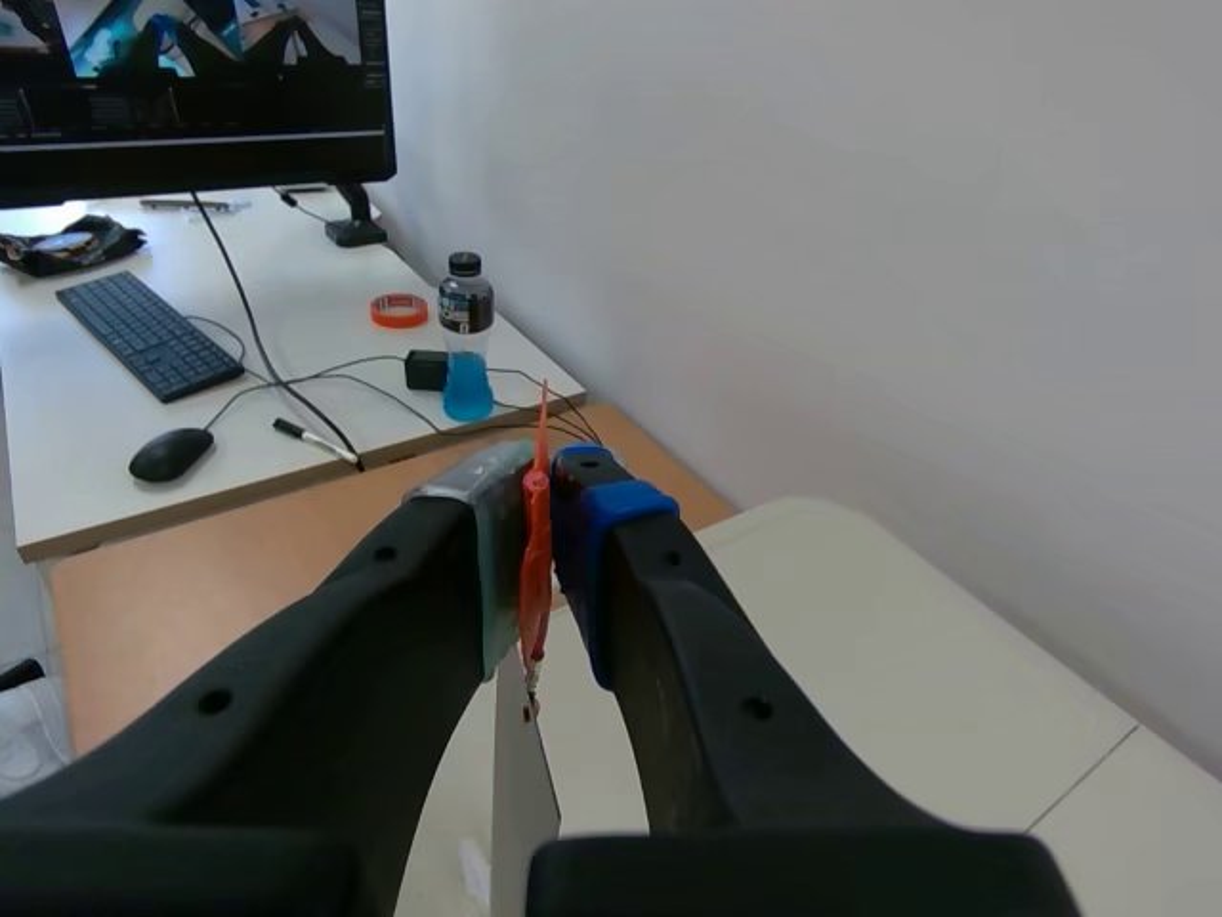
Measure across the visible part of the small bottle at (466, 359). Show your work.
True size ≈ 22.8 cm
Edge pixels: (466, 253), (466, 421)
Size in pixels = 421 − 253 = 168 px
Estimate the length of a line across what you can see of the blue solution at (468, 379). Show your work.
True size ≈ 9.1 cm
Edge pixels: (468, 354), (468, 421)
Size in pixels = 421 − 354 = 67 px
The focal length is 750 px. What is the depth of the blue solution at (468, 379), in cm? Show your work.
Depth = focal length × true size / size in pixels = 750 × 9.1 / 67 = 101.9 cm
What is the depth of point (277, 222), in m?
1.511
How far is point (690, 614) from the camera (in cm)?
7.9
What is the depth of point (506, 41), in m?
1.054
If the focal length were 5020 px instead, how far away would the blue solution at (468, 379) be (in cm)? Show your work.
Depth = focal length × true size / size in pixels = 5020 × 9.1 / 67 = 681.8 cm
